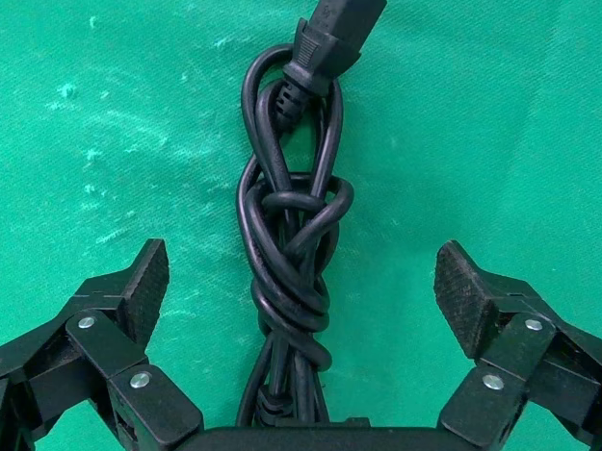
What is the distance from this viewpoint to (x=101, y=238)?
0.184 m

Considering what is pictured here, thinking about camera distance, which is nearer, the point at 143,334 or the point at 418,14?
the point at 143,334

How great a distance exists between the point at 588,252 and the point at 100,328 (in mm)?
212

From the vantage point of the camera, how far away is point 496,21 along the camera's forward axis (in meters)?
0.188

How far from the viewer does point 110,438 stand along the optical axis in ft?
0.641

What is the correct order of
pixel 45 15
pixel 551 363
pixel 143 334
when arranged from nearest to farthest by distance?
pixel 551 363, pixel 143 334, pixel 45 15

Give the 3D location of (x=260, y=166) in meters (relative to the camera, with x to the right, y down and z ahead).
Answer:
(-0.017, -0.024, 0.172)

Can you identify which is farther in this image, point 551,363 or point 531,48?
point 531,48

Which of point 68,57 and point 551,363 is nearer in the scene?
point 551,363

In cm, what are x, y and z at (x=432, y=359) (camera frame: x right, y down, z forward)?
(6.3, 6.5, 20.4)

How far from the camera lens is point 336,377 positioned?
201 mm

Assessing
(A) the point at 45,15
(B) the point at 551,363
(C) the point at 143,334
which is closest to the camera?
(B) the point at 551,363

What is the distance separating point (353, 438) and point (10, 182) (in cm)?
18.4

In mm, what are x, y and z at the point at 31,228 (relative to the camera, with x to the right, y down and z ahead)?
(-122, 1, 181)

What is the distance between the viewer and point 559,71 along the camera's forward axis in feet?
0.633

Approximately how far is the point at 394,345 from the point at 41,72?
20.1 centimetres

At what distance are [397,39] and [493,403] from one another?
155 millimetres

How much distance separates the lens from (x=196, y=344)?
19.4 centimetres

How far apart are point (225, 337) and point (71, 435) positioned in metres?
0.090

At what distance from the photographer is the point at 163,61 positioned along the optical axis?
17.8 centimetres

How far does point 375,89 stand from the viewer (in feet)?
0.613

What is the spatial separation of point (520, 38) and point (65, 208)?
21.5 cm

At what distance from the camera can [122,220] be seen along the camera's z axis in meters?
0.184
